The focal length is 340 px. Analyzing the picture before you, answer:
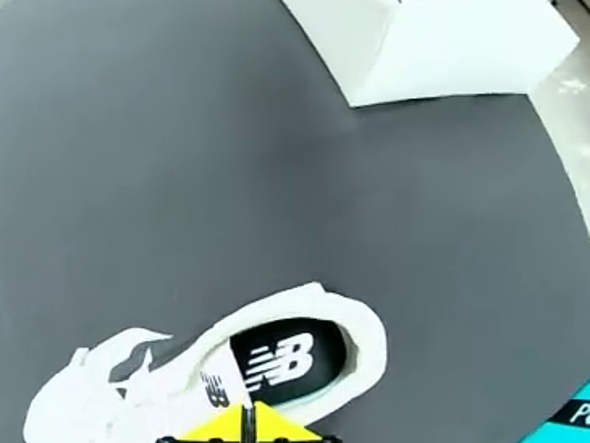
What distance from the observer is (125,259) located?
0.262 m

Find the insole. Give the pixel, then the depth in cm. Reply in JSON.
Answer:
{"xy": [282, 359], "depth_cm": 22.0}

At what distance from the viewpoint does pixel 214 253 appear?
0.273 metres

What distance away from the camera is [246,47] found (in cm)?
34.3

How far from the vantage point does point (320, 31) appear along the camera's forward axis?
32.0cm

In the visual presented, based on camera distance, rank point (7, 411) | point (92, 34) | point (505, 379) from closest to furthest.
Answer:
point (7, 411), point (505, 379), point (92, 34)

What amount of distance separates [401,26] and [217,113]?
7.33 inches

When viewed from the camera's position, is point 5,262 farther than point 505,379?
No

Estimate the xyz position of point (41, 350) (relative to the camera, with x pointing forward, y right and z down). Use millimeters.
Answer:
(227, -228, 108)

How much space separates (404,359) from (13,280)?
374mm

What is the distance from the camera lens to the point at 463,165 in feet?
1.090

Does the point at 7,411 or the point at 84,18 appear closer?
the point at 7,411

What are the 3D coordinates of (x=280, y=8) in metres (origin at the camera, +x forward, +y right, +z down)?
(0.370, -0.009, -0.272)

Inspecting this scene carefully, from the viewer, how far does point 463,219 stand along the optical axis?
0.314m

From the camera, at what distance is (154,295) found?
0.257m

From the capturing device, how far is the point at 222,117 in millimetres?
311

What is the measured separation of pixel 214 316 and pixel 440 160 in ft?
0.878

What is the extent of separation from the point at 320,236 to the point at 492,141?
252 millimetres
